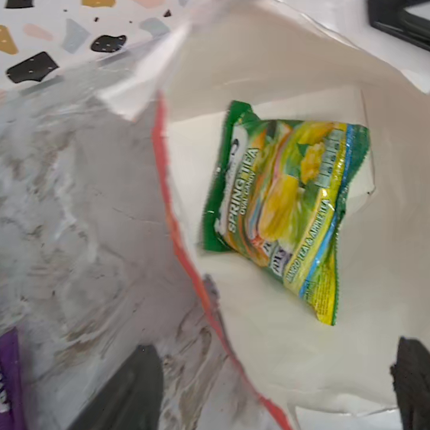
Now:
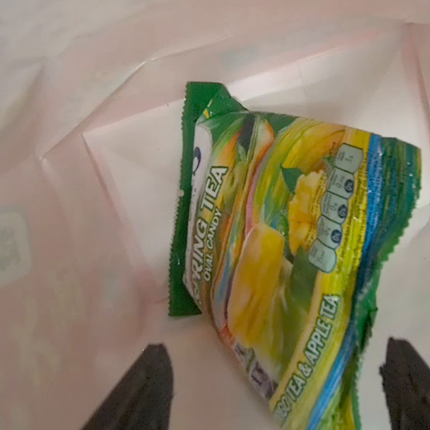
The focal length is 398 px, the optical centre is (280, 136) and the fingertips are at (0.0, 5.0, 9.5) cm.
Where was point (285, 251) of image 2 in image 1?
[299, 184]
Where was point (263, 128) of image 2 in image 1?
[283, 126]
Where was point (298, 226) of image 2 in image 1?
[307, 170]
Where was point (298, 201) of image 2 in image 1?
[307, 159]
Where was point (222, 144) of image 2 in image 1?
[254, 136]
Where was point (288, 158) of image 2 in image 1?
[301, 138]
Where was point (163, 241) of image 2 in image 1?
[199, 202]
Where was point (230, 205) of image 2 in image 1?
[262, 168]
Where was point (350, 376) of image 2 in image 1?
[333, 240]
